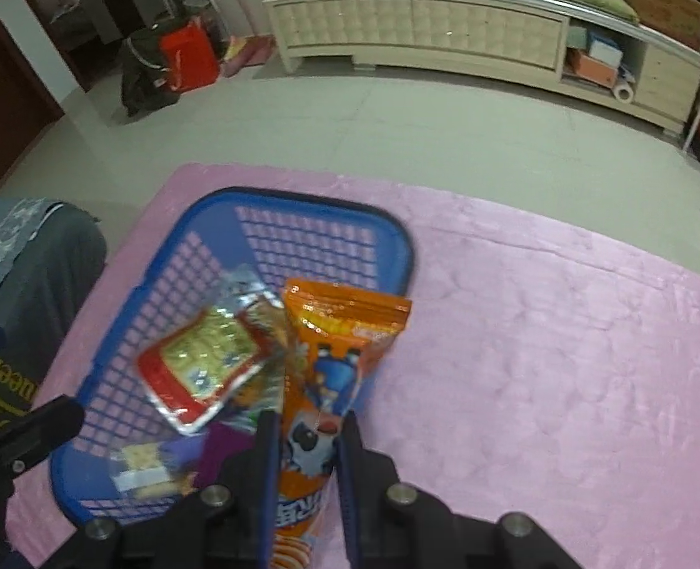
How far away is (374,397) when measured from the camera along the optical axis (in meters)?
0.306

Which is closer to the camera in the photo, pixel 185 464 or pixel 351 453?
pixel 351 453

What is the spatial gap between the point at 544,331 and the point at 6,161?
3.021 meters

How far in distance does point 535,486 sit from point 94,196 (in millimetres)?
1641

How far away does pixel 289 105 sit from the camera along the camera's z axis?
1352 mm

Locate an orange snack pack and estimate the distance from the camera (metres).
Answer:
(320,399), 0.098 metres

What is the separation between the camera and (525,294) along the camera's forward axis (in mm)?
344

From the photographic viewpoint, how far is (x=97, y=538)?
0.169 feet

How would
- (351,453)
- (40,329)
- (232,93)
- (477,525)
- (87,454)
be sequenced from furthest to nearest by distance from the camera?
(232,93), (40,329), (87,454), (351,453), (477,525)

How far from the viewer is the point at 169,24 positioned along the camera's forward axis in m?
1.357

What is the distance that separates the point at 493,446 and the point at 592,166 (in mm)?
1126

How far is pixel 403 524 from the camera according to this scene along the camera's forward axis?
6.9 centimetres

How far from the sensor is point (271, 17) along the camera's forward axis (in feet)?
4.169

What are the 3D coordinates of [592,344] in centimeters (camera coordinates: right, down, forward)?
(23.2, 5.0, 30.6)

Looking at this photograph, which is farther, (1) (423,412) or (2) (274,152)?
(2) (274,152)

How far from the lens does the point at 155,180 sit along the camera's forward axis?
4.048 ft

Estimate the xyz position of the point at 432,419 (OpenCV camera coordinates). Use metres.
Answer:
(0.069, 0.107, 0.290)

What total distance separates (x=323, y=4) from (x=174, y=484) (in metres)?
1.555
